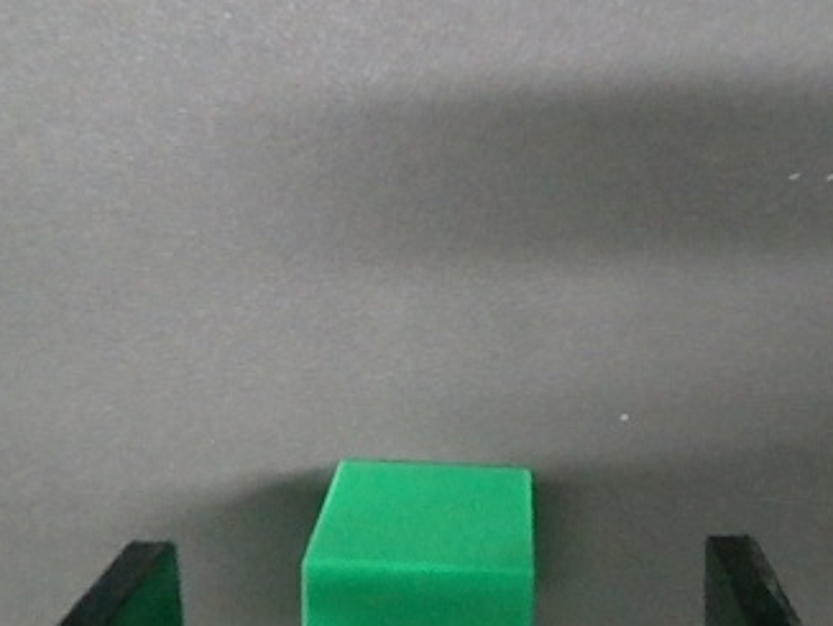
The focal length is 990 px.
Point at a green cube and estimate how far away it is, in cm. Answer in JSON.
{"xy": [417, 614], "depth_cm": 15.3}
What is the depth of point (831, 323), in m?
0.174
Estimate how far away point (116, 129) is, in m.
0.167
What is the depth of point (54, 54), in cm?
16.4
